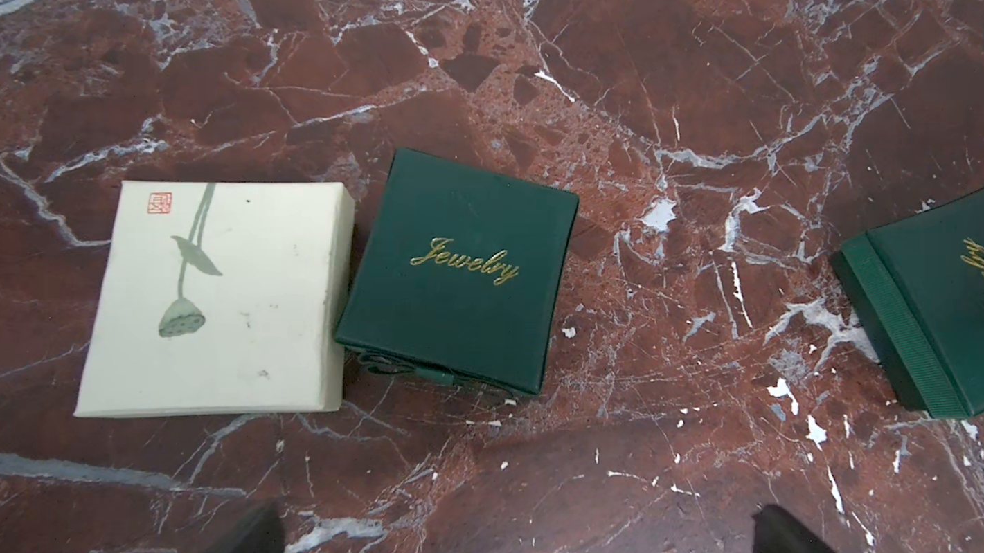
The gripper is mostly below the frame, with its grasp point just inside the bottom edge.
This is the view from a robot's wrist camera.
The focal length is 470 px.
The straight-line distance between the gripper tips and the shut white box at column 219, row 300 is 6.0 inches.
